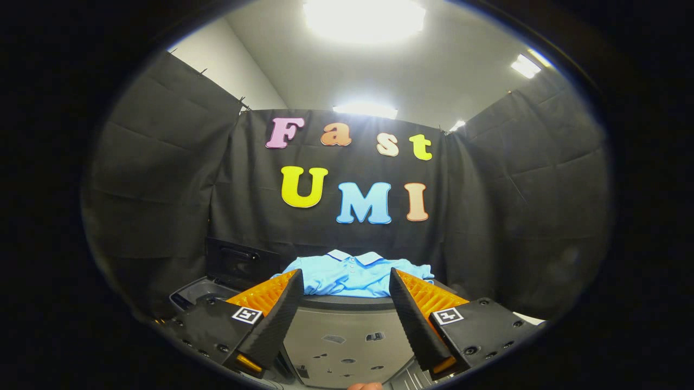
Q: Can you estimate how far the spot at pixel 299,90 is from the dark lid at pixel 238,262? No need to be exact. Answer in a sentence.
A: A straight line from the dark lid at pixel 238,262 to the spot at pixel 299,90 would be 317 cm long.
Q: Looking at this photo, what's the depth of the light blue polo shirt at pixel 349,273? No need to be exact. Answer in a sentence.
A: The photo places the light blue polo shirt at pixel 349,273 at a depth of 39 cm.
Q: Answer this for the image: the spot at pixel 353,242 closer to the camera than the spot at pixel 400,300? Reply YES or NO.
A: NO.
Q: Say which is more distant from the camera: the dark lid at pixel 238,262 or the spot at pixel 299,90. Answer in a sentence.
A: Of the two, the dark lid at pixel 238,262 and the spot at pixel 299,90, the farther is the spot at pixel 299,90.
